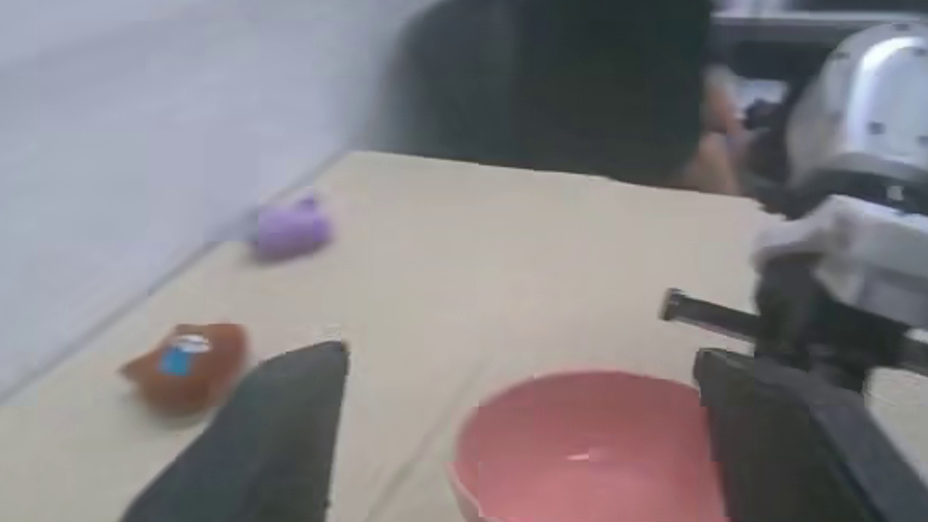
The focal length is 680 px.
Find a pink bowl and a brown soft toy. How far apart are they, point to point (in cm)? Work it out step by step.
Pink bowl: pixel (584, 471), depth: about 27.8 cm
Brown soft toy: pixel (193, 367), depth: about 54.5 cm
Offset across the image: about 27.3 cm
Depth offset = 54.5 - 27.8 = 26.7 cm
Total distance = sqrt(offset across the image^2 + depth offset^2) = sqrt(27.3^2 + 26.7^2) = 38.2 cm
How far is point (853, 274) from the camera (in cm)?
22.0
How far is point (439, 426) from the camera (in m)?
0.529
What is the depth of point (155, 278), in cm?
73.5
